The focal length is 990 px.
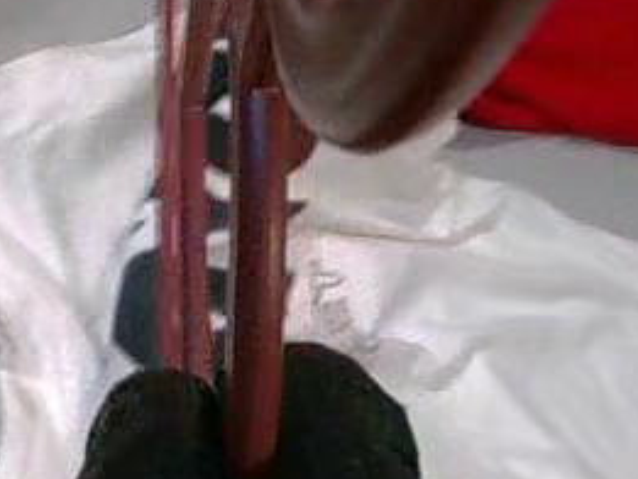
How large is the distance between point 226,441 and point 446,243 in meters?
0.451

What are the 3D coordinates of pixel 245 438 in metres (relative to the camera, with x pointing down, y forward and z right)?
(0.015, 0.074, -0.006)

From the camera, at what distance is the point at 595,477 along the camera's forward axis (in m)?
0.464

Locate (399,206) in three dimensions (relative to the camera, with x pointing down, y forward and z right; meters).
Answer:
(-0.016, 0.506, 0.037)

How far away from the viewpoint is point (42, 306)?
35.1cm

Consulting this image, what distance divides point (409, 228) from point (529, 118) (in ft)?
0.683

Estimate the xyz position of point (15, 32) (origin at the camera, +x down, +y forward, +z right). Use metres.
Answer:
(-0.097, 0.449, -0.141)

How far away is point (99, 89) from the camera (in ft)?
1.409

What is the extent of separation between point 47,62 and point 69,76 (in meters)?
0.012

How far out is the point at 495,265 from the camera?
0.536 m

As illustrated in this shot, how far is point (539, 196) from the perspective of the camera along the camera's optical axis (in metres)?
0.645

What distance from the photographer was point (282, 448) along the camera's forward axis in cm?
7.4

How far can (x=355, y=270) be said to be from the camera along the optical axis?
1.492ft

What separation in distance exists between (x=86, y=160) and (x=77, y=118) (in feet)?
0.080

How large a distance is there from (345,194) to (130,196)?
11.8 centimetres

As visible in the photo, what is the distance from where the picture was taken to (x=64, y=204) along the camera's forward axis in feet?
1.258

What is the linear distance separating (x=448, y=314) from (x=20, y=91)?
221mm

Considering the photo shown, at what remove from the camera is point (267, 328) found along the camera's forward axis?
7.5 cm
